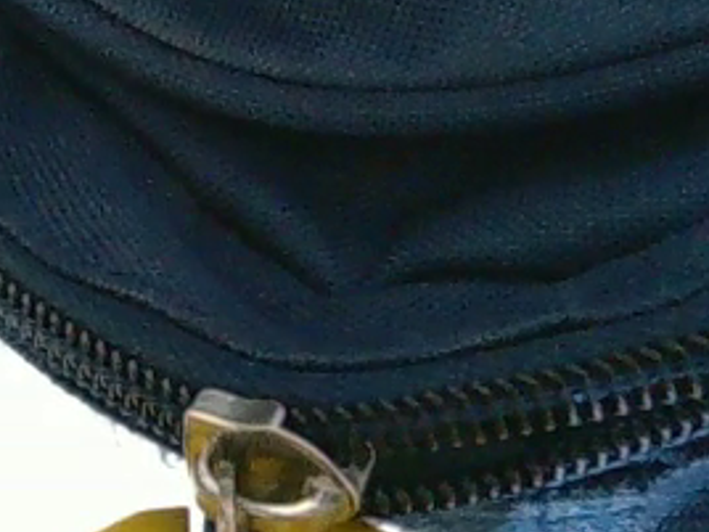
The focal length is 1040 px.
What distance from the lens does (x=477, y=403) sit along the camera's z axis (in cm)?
8.6

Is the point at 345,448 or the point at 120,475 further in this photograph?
the point at 120,475

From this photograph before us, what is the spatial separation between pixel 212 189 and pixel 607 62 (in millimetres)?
39

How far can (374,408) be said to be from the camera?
0.279 feet

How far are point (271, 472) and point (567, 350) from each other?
0.085 feet

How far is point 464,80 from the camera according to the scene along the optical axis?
0.098 metres

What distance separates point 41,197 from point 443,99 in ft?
0.128

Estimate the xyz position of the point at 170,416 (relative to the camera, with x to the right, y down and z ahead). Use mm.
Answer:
(-15, 12, 86)

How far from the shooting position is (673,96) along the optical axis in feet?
0.322

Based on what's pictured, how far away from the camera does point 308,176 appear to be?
0.104 meters

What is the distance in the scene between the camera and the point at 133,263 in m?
0.092

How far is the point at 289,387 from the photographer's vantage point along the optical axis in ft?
0.284

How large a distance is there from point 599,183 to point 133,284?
4.4 centimetres

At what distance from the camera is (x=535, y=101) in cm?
9.8

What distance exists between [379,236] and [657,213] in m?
0.025

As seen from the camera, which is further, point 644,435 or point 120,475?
point 120,475

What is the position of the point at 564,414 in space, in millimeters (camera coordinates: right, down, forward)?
(16, 11, 85)

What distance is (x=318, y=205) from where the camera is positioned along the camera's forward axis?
103 mm

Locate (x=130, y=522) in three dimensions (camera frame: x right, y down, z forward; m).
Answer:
(-0.019, 0.022, 0.088)
